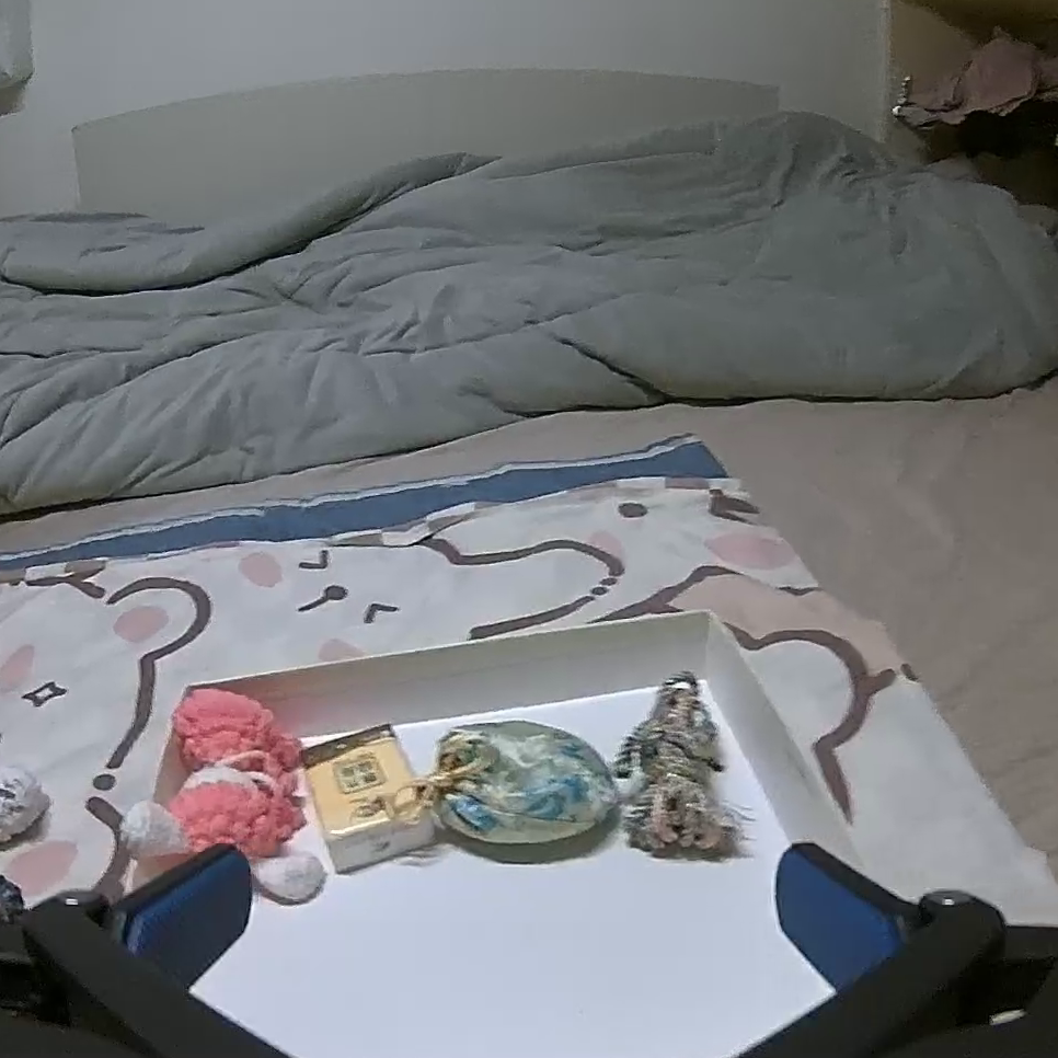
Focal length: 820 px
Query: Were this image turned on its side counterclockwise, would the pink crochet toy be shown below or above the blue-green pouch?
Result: below
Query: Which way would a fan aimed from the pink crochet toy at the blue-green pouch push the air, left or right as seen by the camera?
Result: right
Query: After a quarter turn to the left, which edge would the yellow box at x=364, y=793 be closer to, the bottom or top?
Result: bottom
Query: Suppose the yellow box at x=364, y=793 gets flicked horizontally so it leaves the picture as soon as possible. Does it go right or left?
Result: left
